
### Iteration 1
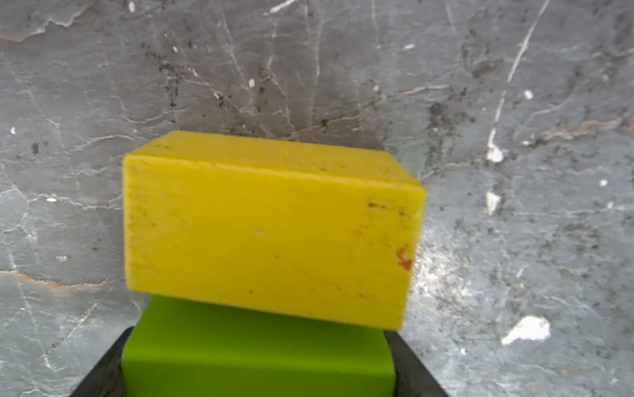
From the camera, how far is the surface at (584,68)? The camera is 3.5 inches from the surface at (584,68).

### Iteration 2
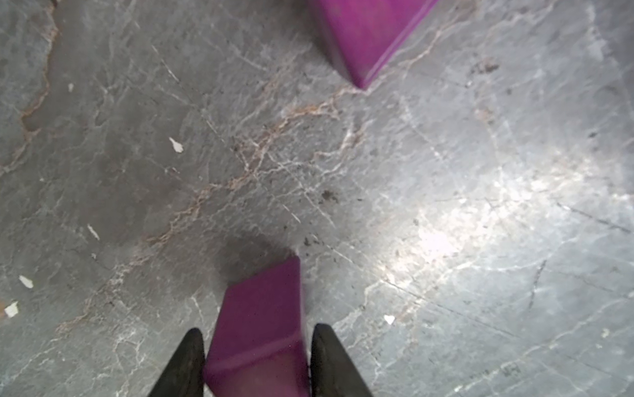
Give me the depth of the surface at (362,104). Estimated at 3.3 inches.
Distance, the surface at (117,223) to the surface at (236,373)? Around 2.1 inches.
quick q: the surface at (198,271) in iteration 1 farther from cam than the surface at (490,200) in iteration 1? no

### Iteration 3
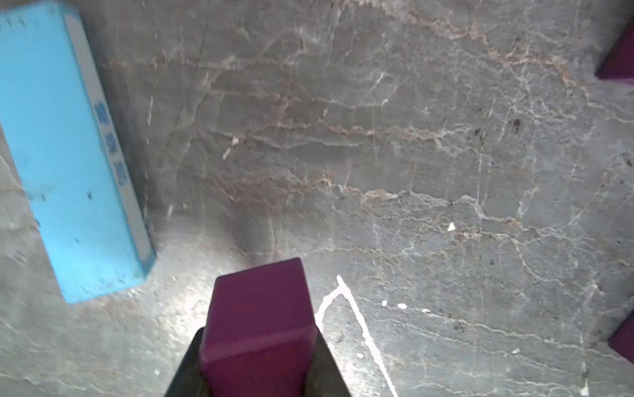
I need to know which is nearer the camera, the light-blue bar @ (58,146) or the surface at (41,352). The light-blue bar @ (58,146) is closer to the camera.
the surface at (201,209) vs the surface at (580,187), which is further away The surface at (580,187) is further away.
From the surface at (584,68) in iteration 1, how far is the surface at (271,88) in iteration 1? They're about 2.9 inches apart.
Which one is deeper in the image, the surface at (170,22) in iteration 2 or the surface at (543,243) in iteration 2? The surface at (543,243) in iteration 2 is farther.
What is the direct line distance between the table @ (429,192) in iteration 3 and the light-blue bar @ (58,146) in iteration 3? Approximately 5.0 inches.
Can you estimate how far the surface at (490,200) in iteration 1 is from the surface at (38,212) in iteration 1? They're about 5.2 inches apart.
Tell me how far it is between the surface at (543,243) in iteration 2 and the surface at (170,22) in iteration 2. ~4.3 inches
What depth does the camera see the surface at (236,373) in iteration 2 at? I'd estimate 3.0 inches.
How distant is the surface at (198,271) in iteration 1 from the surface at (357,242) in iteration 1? Around 1.3 inches, point to point.
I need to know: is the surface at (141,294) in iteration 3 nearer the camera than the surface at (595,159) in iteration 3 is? yes
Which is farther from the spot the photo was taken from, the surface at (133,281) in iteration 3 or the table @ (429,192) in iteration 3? The table @ (429,192) in iteration 3 is farther.
